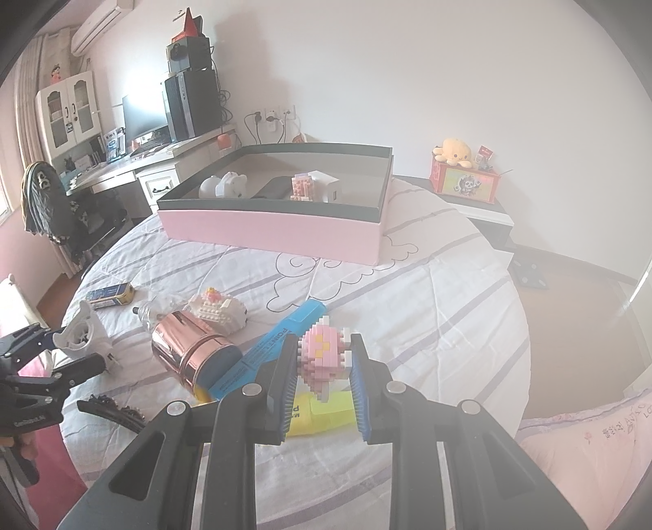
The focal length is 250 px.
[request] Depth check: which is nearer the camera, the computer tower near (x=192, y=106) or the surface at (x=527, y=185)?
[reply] the computer tower near (x=192, y=106)
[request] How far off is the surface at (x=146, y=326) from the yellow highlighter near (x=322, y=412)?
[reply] 16.9 cm
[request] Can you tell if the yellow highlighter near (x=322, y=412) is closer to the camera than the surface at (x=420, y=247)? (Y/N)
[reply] Y
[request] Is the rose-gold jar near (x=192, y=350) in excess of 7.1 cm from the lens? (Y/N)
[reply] Y
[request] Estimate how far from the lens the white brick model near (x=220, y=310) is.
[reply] 17.5 cm
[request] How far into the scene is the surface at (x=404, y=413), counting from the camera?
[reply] 6.6 cm
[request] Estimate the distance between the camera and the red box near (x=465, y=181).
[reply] 97.4 cm
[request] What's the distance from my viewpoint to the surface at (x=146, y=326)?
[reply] 18.1 cm
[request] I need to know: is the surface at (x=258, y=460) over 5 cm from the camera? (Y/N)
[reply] Y
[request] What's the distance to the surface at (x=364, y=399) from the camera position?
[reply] 7.5 cm
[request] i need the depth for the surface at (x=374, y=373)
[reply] 9.0 cm
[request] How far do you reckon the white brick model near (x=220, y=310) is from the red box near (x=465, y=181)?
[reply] 119.5 cm
